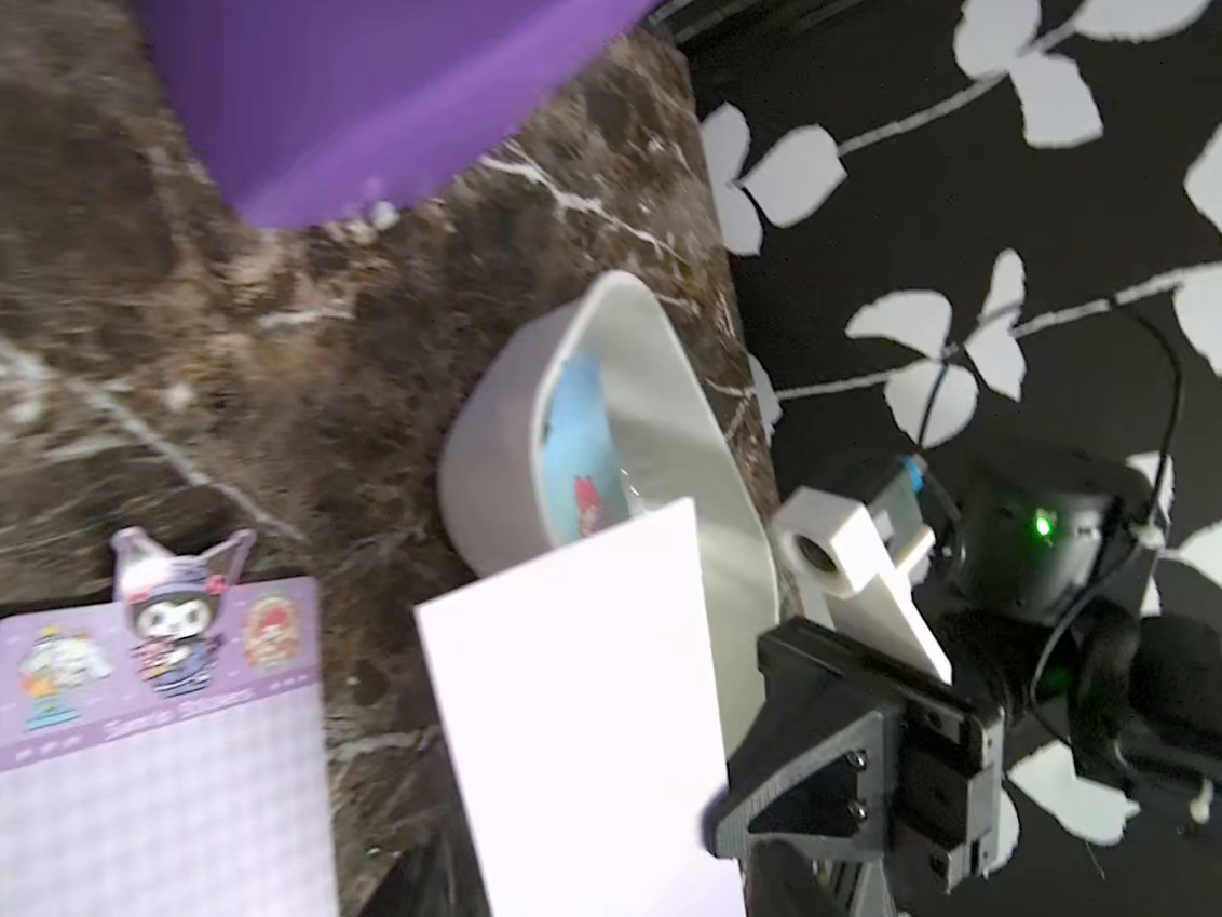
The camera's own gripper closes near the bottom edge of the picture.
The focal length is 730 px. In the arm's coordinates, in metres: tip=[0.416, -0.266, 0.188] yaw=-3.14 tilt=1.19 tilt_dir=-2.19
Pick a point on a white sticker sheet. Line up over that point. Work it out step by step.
White sticker sheet: pixel (575, 773)
Spot straight below the gripper: (43, 826)
Error right in the picture ≈ 0.113 m
Error up in the picture ≈ 0.011 m
Picture right, in the arm's axes = (cos(yaw), sin(yaw)) = (cos(-3.14), sin(-3.14)) = (-1.000, -0.002)
Picture up, in the arm's axes = (-sin(yaw), cos(yaw)) = (0.002, -1.000)
Move = error right · picture right + error up · picture up = 0.113 · (-1.000, -0.002) + 0.011 · (0.002, -1.000) = (-0.113, -0.011) m
Goal = tip + move = (0.416, -0.266) + (-0.113, -0.011) = (0.303, -0.277) m
Length of the move = √((-0.113)² + (-0.011)²) = 0.114 m
Lined up to begin with (within 0.02 m)? 0.114 ≥ 0.02, so no
